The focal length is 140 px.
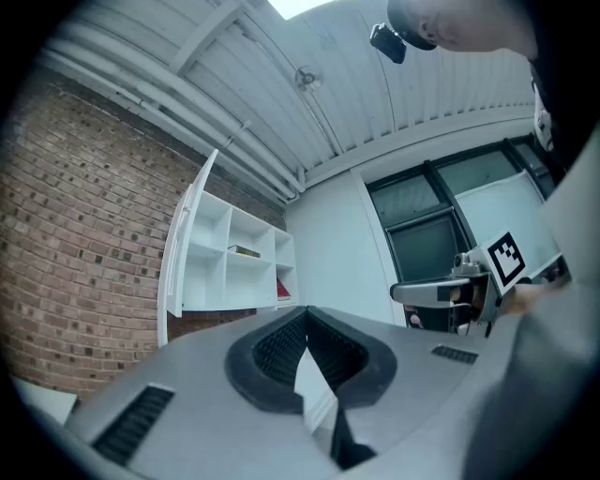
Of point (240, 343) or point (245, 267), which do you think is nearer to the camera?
point (240, 343)

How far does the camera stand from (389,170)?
159.4 centimetres

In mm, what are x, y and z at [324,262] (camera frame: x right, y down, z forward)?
(227, 253, 1496)

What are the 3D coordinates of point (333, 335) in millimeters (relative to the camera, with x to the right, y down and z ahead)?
(17, 56, 71)

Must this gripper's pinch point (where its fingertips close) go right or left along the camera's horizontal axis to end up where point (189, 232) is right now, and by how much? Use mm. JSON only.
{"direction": "left", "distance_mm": 348}

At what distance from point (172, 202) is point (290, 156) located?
141.2cm

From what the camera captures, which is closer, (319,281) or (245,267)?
(245,267)

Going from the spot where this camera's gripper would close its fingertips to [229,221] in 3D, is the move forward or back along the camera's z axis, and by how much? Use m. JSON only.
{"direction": "forward", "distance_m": 0.719}

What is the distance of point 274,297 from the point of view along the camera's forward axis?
97.6 cm

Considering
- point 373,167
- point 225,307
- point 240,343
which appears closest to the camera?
point 240,343

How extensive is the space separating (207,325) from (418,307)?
1106 millimetres

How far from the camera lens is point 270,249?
1.133m

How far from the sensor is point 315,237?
1.654 m

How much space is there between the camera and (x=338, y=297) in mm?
1296

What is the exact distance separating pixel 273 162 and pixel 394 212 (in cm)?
152.0

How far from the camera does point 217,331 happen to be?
0.220ft

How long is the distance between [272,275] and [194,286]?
540mm

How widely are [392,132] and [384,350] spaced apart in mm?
2245

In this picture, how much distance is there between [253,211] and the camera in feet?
4.905

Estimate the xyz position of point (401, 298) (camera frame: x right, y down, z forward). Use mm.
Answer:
(129, 79, 157)

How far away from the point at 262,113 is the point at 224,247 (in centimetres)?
135.8

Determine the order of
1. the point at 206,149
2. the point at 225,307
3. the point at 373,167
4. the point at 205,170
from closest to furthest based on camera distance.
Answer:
the point at 205,170 < the point at 225,307 < the point at 206,149 < the point at 373,167

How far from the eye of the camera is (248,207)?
4.745ft

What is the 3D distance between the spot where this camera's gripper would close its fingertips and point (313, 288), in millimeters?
1439

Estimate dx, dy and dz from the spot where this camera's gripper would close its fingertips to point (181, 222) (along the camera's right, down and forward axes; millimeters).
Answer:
(-584, -128, 434)

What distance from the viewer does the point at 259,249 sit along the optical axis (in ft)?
3.919

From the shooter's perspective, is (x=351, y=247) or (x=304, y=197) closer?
(x=351, y=247)
